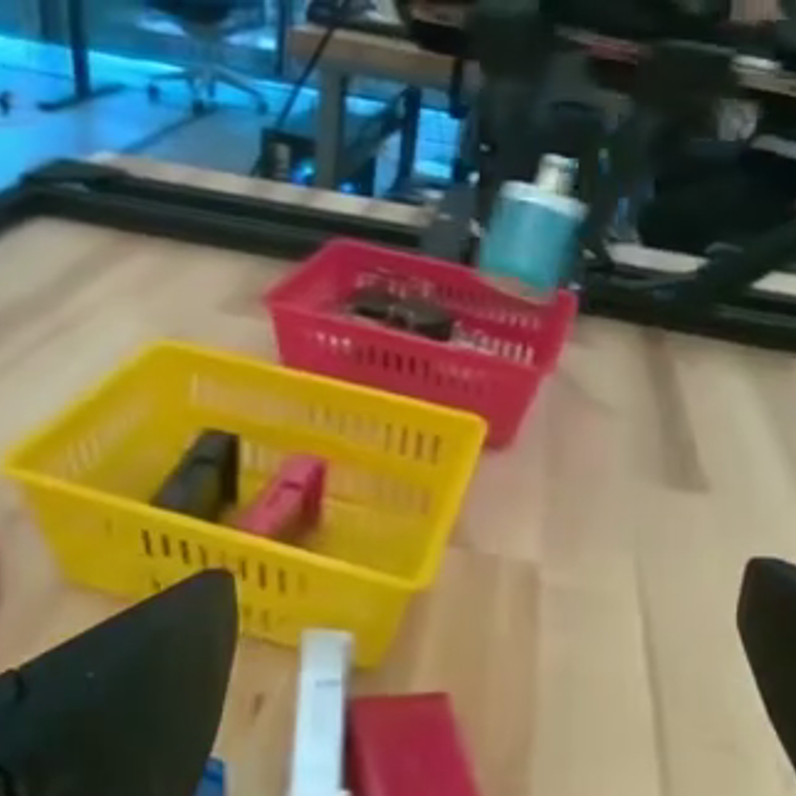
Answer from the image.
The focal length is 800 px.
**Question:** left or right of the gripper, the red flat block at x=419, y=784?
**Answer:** Left.

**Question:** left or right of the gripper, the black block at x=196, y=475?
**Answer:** Left.

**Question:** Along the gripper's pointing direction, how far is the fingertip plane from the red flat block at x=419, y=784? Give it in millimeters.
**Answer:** 92mm.

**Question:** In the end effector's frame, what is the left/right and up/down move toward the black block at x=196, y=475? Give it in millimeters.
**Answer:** 101mm to the left; 61mm down.

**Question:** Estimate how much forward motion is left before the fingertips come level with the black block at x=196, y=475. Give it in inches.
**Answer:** 7.7in.

